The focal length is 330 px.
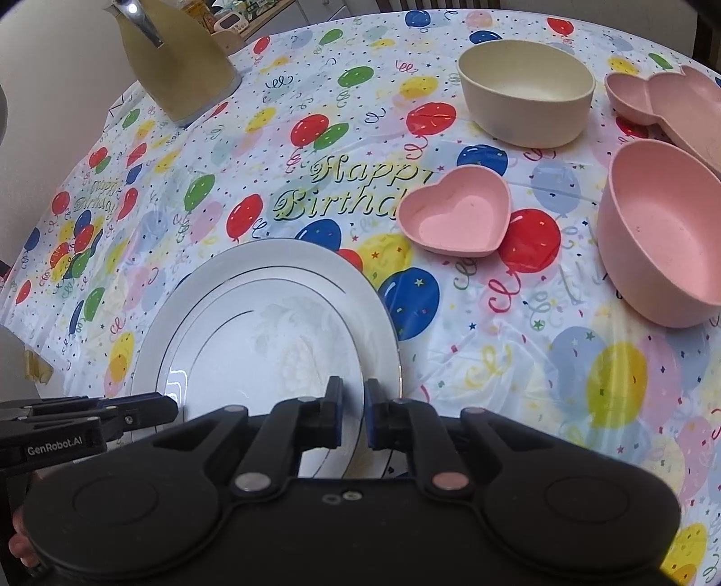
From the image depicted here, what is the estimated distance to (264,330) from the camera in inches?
7.59

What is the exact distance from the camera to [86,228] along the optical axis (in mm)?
428

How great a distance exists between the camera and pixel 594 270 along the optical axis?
170mm

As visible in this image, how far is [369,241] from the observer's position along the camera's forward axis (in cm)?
23.2

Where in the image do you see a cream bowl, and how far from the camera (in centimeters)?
(525, 99), 16.9 centimeters

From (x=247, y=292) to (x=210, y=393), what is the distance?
6.8cm

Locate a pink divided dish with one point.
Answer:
(666,99)

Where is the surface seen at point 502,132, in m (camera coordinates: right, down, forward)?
(0.113, -0.132, 0.212)

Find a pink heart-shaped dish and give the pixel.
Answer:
[455,216]

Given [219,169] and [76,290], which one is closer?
[219,169]

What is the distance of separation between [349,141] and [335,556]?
1.008ft

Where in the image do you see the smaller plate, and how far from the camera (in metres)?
[253,360], 0.190 metres

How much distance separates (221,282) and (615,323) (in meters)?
0.249

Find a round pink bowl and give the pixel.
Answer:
[663,243]

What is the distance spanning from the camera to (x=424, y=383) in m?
0.183

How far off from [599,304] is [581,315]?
1.5 centimetres

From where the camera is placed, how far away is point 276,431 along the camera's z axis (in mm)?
79

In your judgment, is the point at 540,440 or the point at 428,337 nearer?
the point at 540,440

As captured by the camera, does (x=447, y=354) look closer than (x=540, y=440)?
No

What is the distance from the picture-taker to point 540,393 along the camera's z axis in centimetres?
15.9

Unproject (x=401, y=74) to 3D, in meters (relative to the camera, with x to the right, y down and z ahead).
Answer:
(0.054, -0.260, 0.308)

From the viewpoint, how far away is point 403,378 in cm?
18.8

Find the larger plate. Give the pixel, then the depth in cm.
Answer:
(270, 252), 20.0 cm
